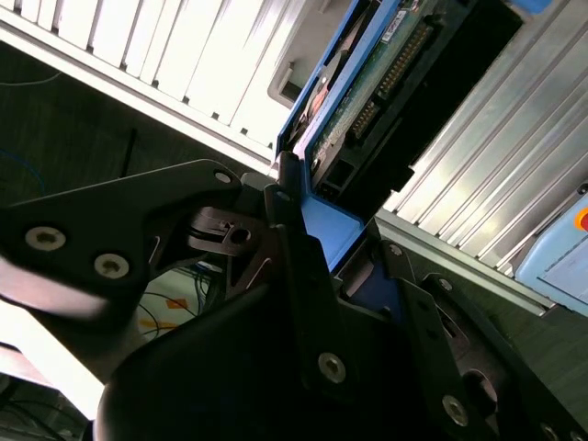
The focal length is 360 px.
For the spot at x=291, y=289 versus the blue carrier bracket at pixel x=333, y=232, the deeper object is the blue carrier bracket at pixel x=333, y=232.
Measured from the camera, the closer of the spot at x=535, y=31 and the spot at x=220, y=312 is the spot at x=220, y=312.
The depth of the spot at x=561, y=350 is 73.6 inches.
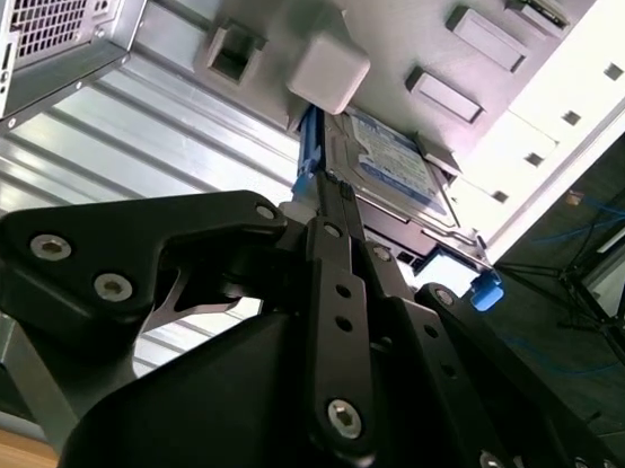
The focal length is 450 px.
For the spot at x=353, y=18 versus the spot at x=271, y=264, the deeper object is the spot at x=353, y=18.
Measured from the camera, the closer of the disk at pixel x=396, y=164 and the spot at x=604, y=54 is the disk at pixel x=396, y=164.
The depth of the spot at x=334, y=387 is 2.7 inches.
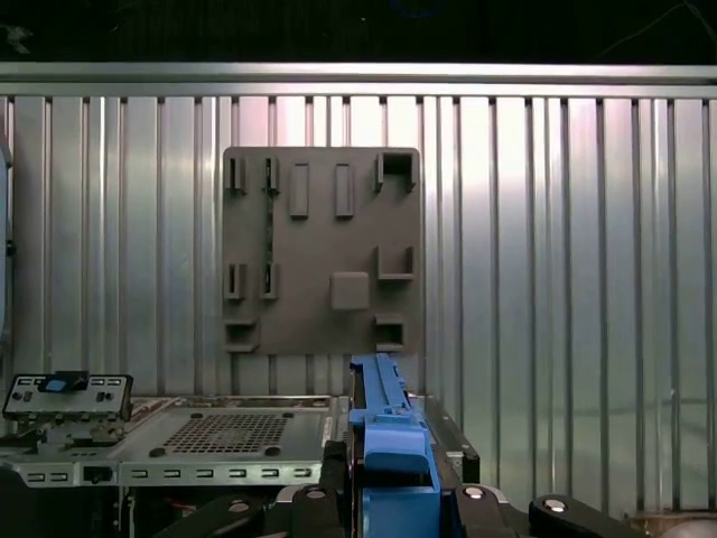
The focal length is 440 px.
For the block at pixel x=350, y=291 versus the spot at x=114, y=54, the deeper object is the spot at x=114, y=54.
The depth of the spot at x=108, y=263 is 18.4 inches.
